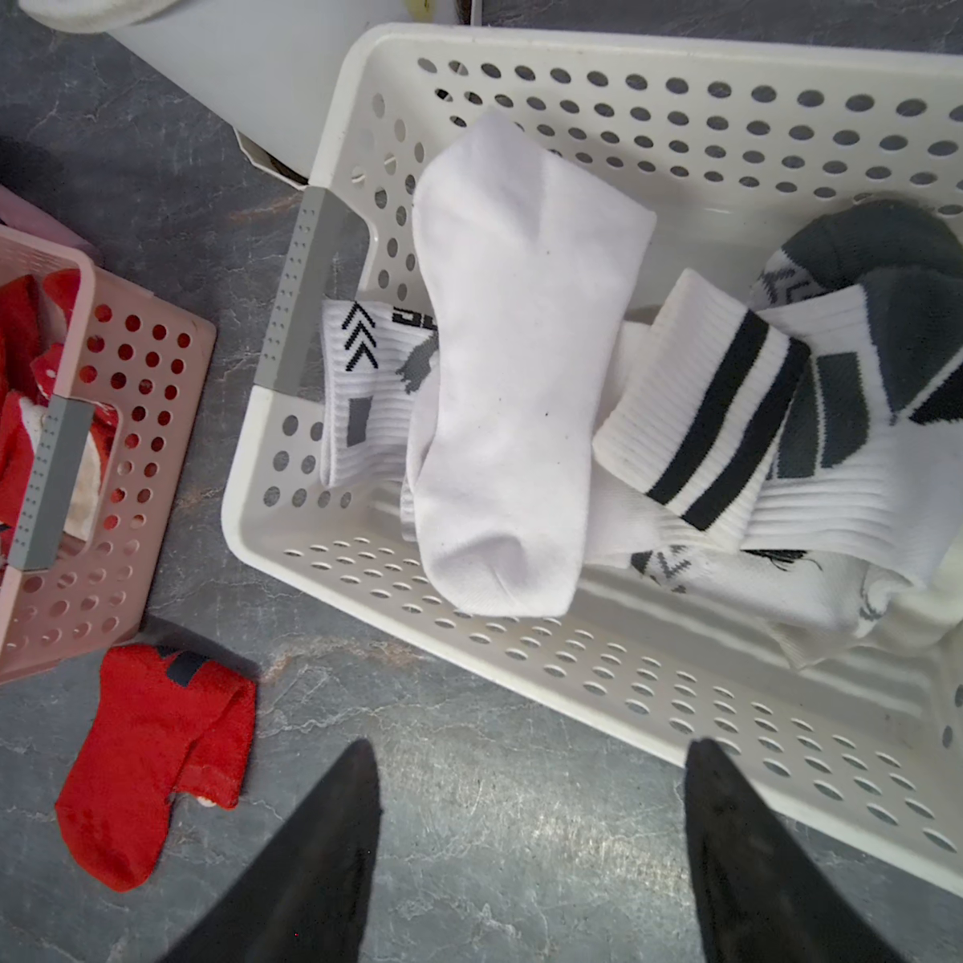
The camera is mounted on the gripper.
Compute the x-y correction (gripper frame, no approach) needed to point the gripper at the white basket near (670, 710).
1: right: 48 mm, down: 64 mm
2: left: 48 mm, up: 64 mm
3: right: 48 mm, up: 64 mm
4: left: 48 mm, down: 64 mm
1

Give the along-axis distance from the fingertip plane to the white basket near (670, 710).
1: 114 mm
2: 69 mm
2

